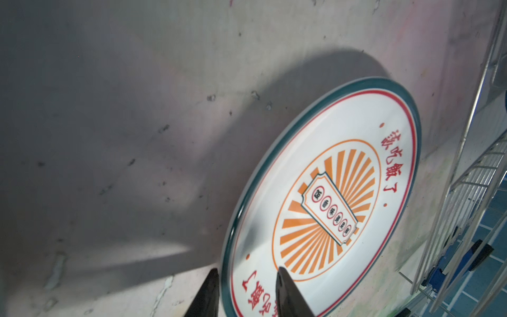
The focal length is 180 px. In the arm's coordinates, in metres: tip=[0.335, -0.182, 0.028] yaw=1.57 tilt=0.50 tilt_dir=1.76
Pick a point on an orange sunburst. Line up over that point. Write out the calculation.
Orange sunburst: at (339, 170)
Spot straight below the gripper: (241, 269)
Offset right in the picture ≈ 0.079 m
Offset up in the picture ≈ 0.038 m
Picture right, in the arm's axes = (cos(yaw), sin(yaw)) = (cos(1.57), sin(1.57)) = (0.001, 1.000)
Picture up, in the arm's axes = (-sin(yaw), cos(yaw)) = (-1.000, 0.001)
Move = offset right × picture right + offset up × picture up = 0.079 × (0.001, 1.000) + 0.038 × (-1.000, 0.001) = (-0.038, 0.079) m
Target = tip + move = (0.335, -0.182) + (-0.038, 0.079) = (0.297, -0.103) m
Distance to move = √((-0.038)² + 0.079²) = 0.088 m
Lined up before the move (within 0.02 m)? 0.088 ≥ 0.02, so no
